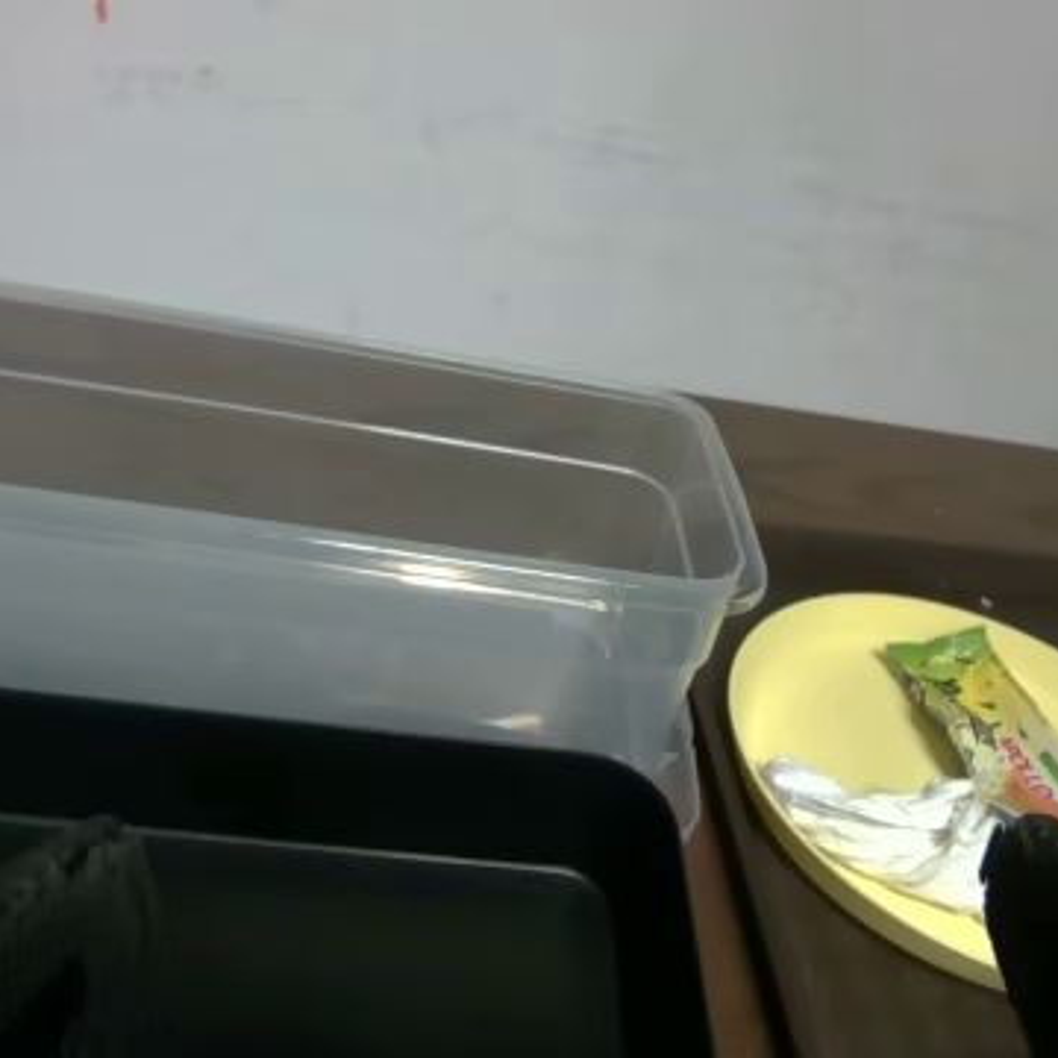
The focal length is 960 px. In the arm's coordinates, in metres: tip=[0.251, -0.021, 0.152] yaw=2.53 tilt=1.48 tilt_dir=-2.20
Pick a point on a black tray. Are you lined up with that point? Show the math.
Black tray: at (424, 894)
Going straight down, the gripper lands: below the image
Offset right in the image ~ -0.009 m
Offset up in the image ~ 0.114 m
Image right, in the arm's axes = (cos(yaw), sin(yaw)) = (cos(2.53), sin(2.53)) = (-0.819, 0.574)
Image up, in the arm's axes = (-sin(yaw), cos(yaw)) = (-0.574, -0.819)
Move = offset right * image right + offset up * image up = -0.009 * (-0.819, 0.574) + 0.114 * (-0.574, -0.819) = (-0.058, -0.099) m
Goal = tip + move = (0.251, -0.021) + (-0.058, -0.099) = (0.193, -0.120) m
Distance to move = sqrt((-0.058)**2 + (-0.099)**2) = 0.115 m
Lined up (within 0.02 m)? 0.115 >= 0.02, so no
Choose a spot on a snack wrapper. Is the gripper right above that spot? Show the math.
Snack wrapper: at (1033, 777)
Going straight down, the gripper lands: below the image
Offset right in the image ~ 0.204 m
Offset up in the image ~ 0.187 m
Image right, in the arm's axes = (cos(yaw), sin(yaw)) = (cos(2.53), sin(2.53)) = (-0.819, 0.574)
Image up, in the arm's axes = (-sin(yaw), cos(yaw)) = (-0.574, -0.819)
Move = offset right * image right + offset up * image up = 0.204 * (-0.819, 0.574) + 0.187 * (-0.574, -0.819) = (-0.274, -0.036) m
Goal = tip + move = (0.251, -0.021) + (-0.274, -0.036) = (-0.023, -0.057) m
Distance to move = sqrt((-0.274)**2 + (-0.036)**2) = 0.276 m
Lined up (within 0.02 m)? 0.276 >= 0.02, so no
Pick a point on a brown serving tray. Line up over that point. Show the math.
Brown serving tray: at (862, 1000)
Going straight down, the gripper lands: below the image
Offset right in the image ~ 0.118 m
Offset up in the image ~ 0.098 m
Image right, in the arm's axes = (cos(yaw), sin(yaw)) = (cos(2.53), sin(2.53)) = (-0.819, 0.574)
Image up, in the arm's axes = (-sin(yaw), cos(yaw)) = (-0.574, -0.819)
Move = offset right * image right + offset up * image up = 0.118 * (-0.819, 0.574) + 0.098 * (-0.574, -0.819) = (-0.153, -0.013) m
Goal = tip + move = (0.251, -0.021) + (-0.153, -0.013) = (0.098, -0.034) m
Distance to move = sqrt((-0.153)**2 + (-0.013)**2) = 0.154 m
Already lined up (within 0.02 m)? 0.154 >= 0.02, so no
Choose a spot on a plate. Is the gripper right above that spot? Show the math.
Plate: at (824, 709)
Going straight down, the gripper lands: below the image
Offset right in the image ~ 0.133 m
Offset up in the image ~ 0.215 m
Image right, in the arm's axes = (cos(yaw), sin(yaw)) = (cos(2.53), sin(2.53)) = (-0.819, 0.574)
Image up, in the arm's axes = (-sin(yaw), cos(yaw)) = (-0.574, -0.819)
Move = offset right * image right + offset up * image up = 0.133 * (-0.819, 0.574) + 0.215 * (-0.574, -0.819) = (-0.232, -0.100) m
Goal = tip + move = (0.251, -0.021) + (-0.232, -0.100) = (0.019, -0.121) m
Distance to move = sqrt((-0.232)**2 + (-0.100)**2) = 0.253 m
Lined up (within 0.02 m)? 0.253 >= 0.02, so no
